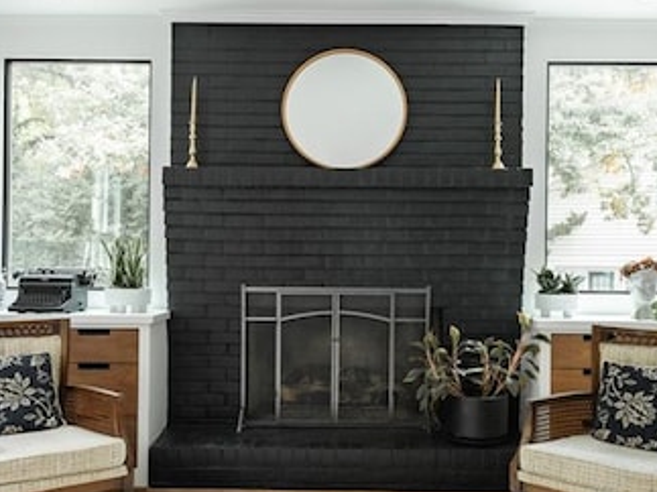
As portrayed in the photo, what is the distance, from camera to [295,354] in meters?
4.64

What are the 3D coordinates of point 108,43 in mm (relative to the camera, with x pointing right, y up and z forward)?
(-1311, 1206, 4869)

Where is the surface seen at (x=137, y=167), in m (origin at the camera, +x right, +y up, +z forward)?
(-1.15, 0.47, 4.88)

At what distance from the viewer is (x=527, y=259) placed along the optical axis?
15.7 ft

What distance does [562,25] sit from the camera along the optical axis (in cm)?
479

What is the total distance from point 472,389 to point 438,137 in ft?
4.77

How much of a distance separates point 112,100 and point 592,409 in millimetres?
3246

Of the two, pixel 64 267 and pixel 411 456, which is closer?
pixel 411 456

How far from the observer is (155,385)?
14.3 feet

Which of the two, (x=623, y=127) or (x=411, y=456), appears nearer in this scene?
(x=411, y=456)

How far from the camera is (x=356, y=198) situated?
4631mm

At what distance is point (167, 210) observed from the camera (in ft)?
15.1

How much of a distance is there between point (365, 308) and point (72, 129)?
81.3 inches

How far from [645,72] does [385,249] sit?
1910mm

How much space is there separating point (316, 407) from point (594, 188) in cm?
211

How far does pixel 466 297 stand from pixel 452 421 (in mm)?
751

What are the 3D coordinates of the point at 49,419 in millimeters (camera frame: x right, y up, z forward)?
(-1192, -745, 3457)

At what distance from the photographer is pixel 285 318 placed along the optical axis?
4.64 m

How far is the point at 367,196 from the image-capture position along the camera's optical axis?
4.63m

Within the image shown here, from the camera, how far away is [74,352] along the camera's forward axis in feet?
13.8

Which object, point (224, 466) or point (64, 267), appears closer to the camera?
point (224, 466)
